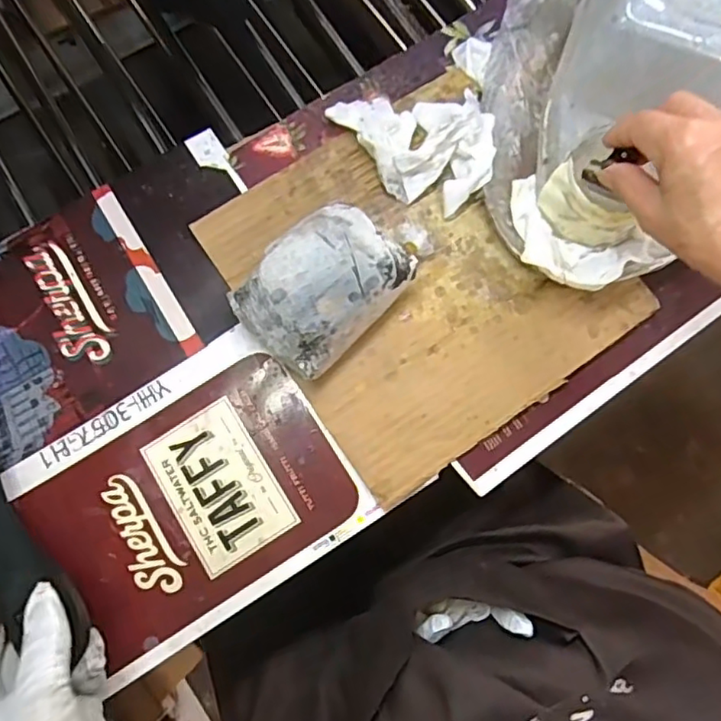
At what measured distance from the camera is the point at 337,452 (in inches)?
16.76

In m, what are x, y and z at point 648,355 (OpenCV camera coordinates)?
(0.219, -0.004, 0.458)

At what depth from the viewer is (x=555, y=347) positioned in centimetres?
44.2

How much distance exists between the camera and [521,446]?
0.43m

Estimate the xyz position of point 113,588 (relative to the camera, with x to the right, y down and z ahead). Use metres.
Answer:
(-0.169, 0.156, 0.412)

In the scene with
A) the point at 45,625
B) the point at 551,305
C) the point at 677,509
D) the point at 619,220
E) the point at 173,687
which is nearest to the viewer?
the point at 45,625

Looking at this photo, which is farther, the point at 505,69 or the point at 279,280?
the point at 505,69

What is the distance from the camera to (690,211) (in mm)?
321

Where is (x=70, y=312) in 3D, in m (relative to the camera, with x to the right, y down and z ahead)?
(-0.220, -0.037, 0.457)

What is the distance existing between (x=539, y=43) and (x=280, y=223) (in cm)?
25.8

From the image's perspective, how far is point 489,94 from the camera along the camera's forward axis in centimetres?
47.3

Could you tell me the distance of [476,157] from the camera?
1.480ft

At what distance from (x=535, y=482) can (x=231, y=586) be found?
27.4 cm

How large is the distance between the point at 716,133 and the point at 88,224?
427 mm

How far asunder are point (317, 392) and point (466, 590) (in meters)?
0.17

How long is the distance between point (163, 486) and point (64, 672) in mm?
129

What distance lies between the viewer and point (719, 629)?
1.395 feet

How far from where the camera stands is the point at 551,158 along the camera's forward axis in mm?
444

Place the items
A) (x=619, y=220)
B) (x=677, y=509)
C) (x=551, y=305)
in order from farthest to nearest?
(x=677, y=509)
(x=551, y=305)
(x=619, y=220)

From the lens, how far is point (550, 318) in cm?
44.7

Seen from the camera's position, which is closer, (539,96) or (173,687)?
(539,96)

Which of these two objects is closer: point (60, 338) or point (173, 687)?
point (60, 338)

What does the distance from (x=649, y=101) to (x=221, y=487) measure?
0.39m
